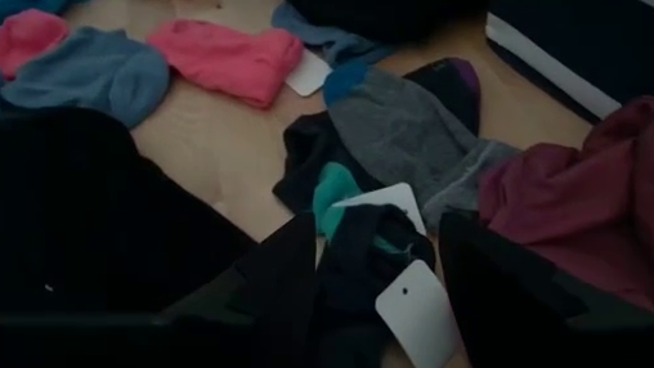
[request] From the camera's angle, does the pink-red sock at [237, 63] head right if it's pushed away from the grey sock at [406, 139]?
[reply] No.
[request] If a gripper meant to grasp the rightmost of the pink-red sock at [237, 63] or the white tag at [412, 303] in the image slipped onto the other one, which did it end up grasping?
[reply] The pink-red sock.
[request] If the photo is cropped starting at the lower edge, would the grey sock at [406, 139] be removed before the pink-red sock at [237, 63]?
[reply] Yes.
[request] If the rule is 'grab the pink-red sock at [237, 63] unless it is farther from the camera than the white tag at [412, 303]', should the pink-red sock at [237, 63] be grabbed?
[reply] No.
